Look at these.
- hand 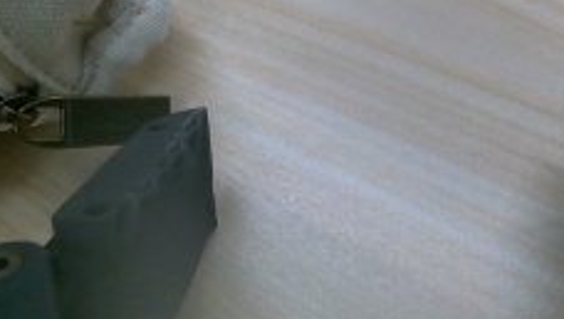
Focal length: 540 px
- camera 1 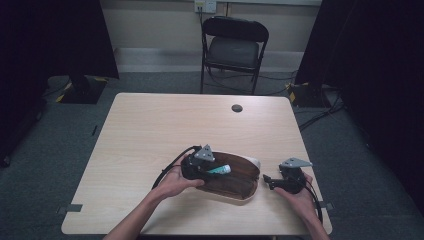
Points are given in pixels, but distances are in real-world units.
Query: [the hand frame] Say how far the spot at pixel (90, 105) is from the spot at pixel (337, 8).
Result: 79 mm
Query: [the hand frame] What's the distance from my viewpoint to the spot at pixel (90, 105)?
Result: 125 mm
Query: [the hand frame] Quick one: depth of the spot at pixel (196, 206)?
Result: 97 mm
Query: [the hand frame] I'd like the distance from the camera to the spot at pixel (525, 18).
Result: 152 mm
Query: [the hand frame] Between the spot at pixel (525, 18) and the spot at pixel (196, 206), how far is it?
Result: 115 mm
